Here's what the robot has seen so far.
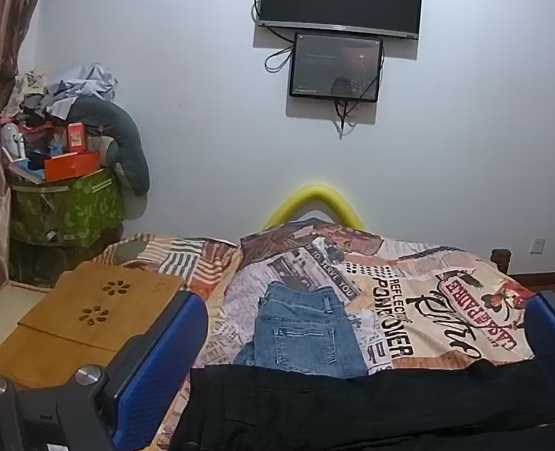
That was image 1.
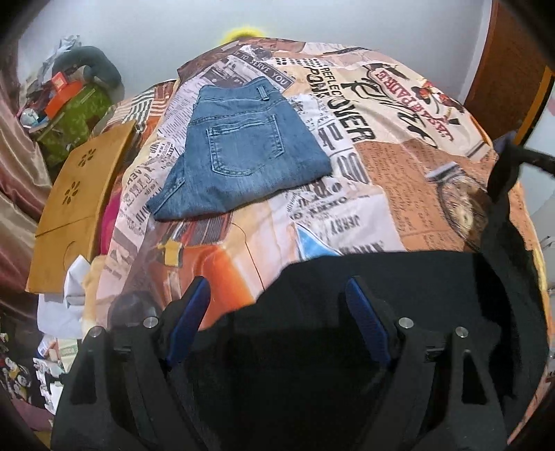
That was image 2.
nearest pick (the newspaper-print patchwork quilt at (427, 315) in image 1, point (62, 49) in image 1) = the newspaper-print patchwork quilt at (427, 315) in image 1
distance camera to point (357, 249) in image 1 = 1.03 m
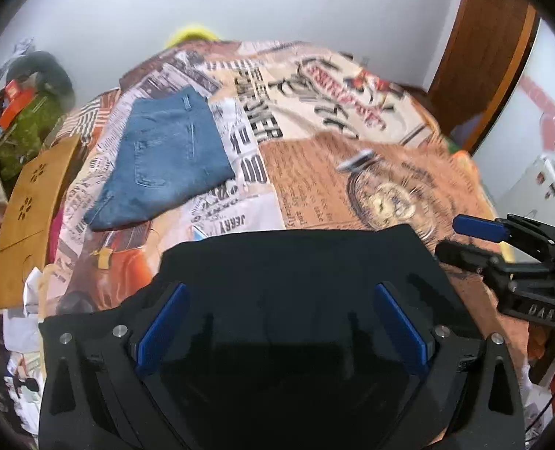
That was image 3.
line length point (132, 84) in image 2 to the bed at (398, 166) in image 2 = 1.63 m
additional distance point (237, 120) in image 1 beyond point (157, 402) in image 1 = 1.66 m
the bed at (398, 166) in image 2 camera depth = 0.25 m
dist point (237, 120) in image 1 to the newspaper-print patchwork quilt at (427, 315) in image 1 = 1.31 m
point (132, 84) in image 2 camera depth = 0.96 m
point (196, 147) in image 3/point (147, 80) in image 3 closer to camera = point (196, 147) in image 3
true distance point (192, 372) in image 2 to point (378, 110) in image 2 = 0.43 m
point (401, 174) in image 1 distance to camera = 1.76 m
